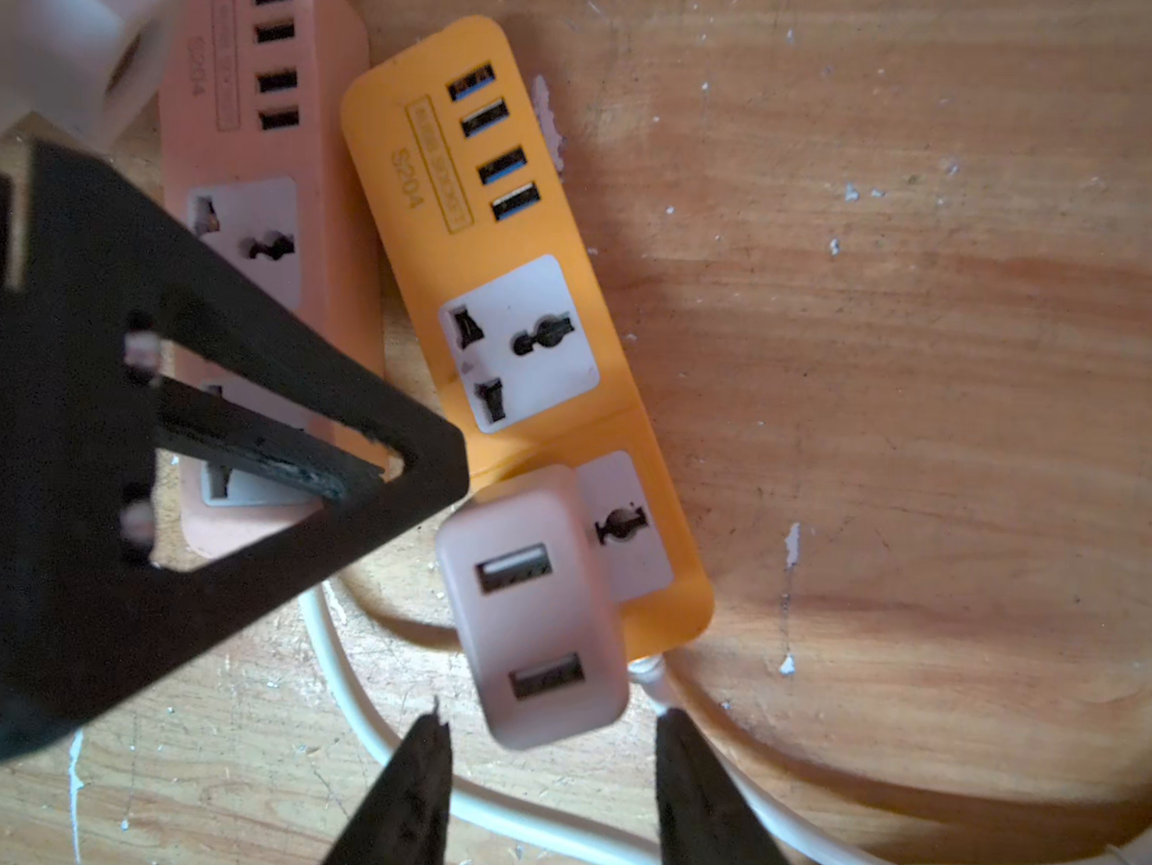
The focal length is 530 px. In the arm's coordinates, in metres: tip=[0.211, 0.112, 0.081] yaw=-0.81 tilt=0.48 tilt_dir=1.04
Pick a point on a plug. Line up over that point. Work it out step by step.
Plug: pixel (536, 608)
Spot straight below the gripper: (562, 710)
Offset right in the image ≈ -0.005 m
Offset up in the image ≈ 0.019 m
Image right, in the arm's axes = (cos(yaw), sin(yaw)) = (cos(-0.81), sin(-0.81)) = (0.689, -0.724)
Image up, in the arm's axes = (-sin(yaw), cos(yaw)) = (0.724, 0.689)
Move = offset right · image right + offset up · image up = -0.005 · (0.689, -0.724) + 0.019 · (0.724, 0.689) = (0.010, 0.017) m
Goal = tip + move = (0.211, 0.112) + (0.010, 0.017) = (0.221, 0.129) m
Length of the move = √(0.010² + 0.017²) = 0.01972 m
Lined up to begin with (within 0.02 m)? 0.01972 < 0.02, so yes
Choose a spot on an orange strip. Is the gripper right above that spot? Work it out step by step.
Orange strip: pixel (409, 251)
Spot straight below the gripper: (562, 710)
Offset right in the image ≈ -0.045 m
Offset up in the image ≈ 0.097 m
Image right, in the arm's axes = (cos(yaw), sin(yaw)) = (cos(-0.81), sin(-0.81)) = (0.689, -0.724)
Image up, in the arm's axes = (-sin(yaw), cos(yaw)) = (0.724, 0.689)
Move = offset right · image right + offset up · image up = -0.045 · (0.689, -0.724) + 0.097 · (0.724, 0.689) = (0.039, 0.099) m
Goal = tip + move = (0.211, 0.112) + (0.039, 0.099) = (0.250, 0.211) m
Length of the move = √(0.039² + 0.099²) = 0.106 m
Lined up (within 0.02 m)? 0.106 ≥ 0.02, so no
